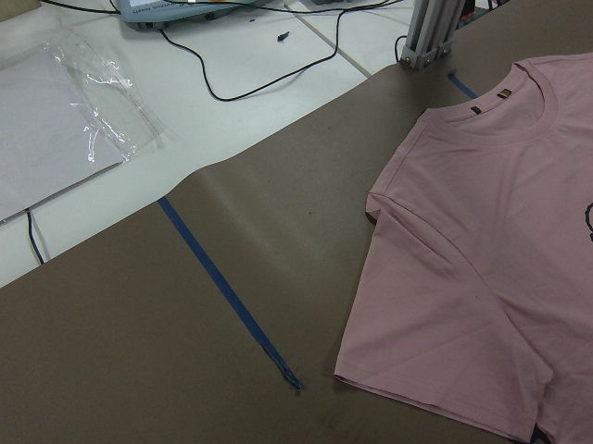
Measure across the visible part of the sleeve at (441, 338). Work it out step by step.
True size ≈ 15.2 cm
Edges: (419, 406), (468, 262)
Size in pixels = √((468 - 419)² + (406 - 262)²) = 152 px
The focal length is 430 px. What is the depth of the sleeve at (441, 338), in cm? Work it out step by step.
Distance from the camera = focal length · true size / size in pixels = 430 · 15.2 / 152 = 43.0 cm
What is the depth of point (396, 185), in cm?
49.0
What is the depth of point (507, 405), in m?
0.374
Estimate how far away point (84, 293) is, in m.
0.430
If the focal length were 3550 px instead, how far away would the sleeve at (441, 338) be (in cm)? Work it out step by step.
Distance from the camera = focal length · true size / size in pixels = 3550 · 15.2 / 152 = 355.0 cm
